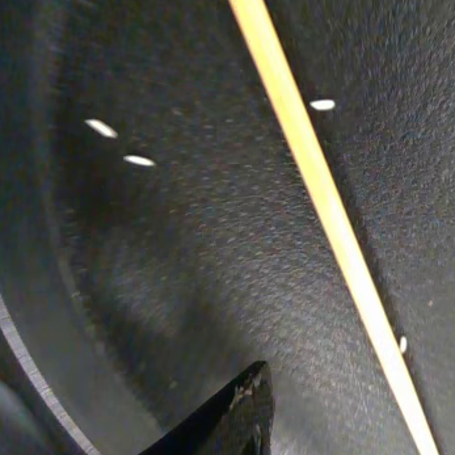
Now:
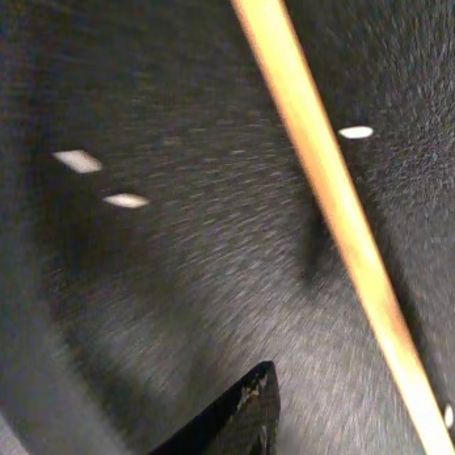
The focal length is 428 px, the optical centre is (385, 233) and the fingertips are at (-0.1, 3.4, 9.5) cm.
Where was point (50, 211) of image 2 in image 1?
[72, 171]
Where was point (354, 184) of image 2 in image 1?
[321, 146]
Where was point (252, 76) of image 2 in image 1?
[243, 61]
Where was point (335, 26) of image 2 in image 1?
[304, 22]
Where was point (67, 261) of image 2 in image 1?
[86, 214]
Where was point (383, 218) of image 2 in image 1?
[345, 173]
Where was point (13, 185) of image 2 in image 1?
[45, 148]
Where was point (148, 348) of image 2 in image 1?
[153, 289]
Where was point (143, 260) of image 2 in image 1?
[150, 212]
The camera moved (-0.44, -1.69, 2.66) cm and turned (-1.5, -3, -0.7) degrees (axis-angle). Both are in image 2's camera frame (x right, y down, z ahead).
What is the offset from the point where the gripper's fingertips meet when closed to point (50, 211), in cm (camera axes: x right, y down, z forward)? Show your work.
In image 1: (72, 171)
Lens distortion: small
With the camera's turn undone = (72, 171) rotated by (1.5, 3, 0.7) degrees = (105, 158)
Shift in x = 105 - 50 = 55 px
Pixels from centre = 105 - 385 = -280 px
Depth = (focal length * move right - pixels from centre * move ahead) / shift = (428 * (-0.44) - (-280) * 2.66) / 55 = (-188.32 - (-744.8)) / 55 = 556.48 / 55 = 10.1 cm
Right of the camera = (x - centre x) * depth / focal length = (50 - 385) * 10.1 / 428 = -7.9 cm
Down from the camera = (y - centre y) * depth / focal length = (211 - 233) * 10.1 / 428 = -0.5 cm
From the fingertips = (right, down, depth) - fingertips = (-7.9, -0.5, 10.1) - (-0.1, 3.4, 9.5) = (-7.8, -3.9, 0.6) cm
Between the fingers? no
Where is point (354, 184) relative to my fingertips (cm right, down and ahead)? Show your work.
In image 1: (321, 146)
Lens distortion: small
With the camera's turn undone = (321, 146) rotated by (1.5, 3, 0.7) degrees = (345, 134)
Shift in y = 134 - 184 = -50 px
Pixels from centre = 134 - 233 = -99 px
Depth = (focal length * move down - pixels from centre * move ahead) / shift = (428 * (-1.69) - (-99) * 2.66) / (-50) = (-723.32 - (-263.34)) / (-50) = -459.98 / (-50) = 9.2 cm
Right of the camera = (x - centre x) * depth / focal length = (354 - 385) * 9.2 / 428 = -0.7 cm
Down from the camera = (y - centre y) * depth / focal length = (184 - 233) * 9.2 / 428 = -1.1 cm
From the fingertips = (right, down, depth) - fingertips = (-0.7, -1.1, 9.2) - (-0.1, 3.4, 9.5) = (-0.6, -4.5, -0.3) cm
Between the fingers? no
